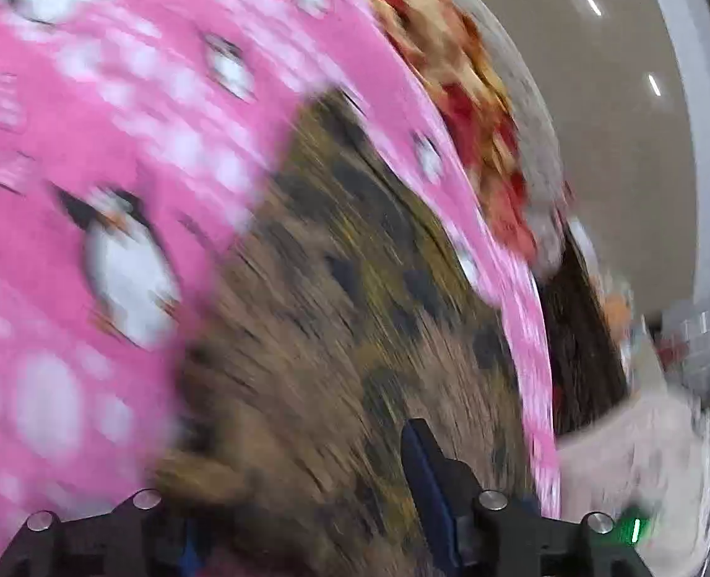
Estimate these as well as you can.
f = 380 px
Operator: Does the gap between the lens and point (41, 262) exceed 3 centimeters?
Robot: Yes.
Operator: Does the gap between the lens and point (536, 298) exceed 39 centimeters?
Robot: Yes.
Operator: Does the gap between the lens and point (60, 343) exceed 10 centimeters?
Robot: No.
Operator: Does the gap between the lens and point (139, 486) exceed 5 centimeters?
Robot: Yes.
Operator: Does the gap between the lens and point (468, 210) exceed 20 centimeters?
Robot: Yes.
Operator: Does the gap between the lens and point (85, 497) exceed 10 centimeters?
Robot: No.
